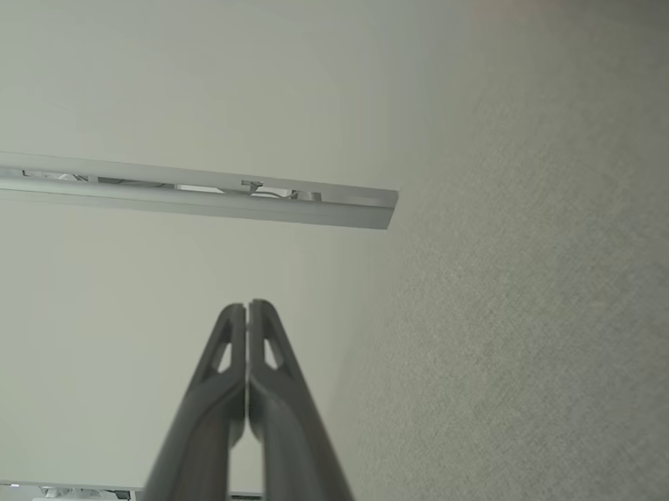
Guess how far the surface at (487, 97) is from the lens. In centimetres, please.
28 cm.
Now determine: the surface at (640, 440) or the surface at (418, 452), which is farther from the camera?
The surface at (418, 452).
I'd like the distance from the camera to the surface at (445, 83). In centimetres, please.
34 cm.
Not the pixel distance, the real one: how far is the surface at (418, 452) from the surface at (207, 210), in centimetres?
50 cm.
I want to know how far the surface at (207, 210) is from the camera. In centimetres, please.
68 cm.
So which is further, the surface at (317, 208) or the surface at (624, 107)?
The surface at (317, 208).
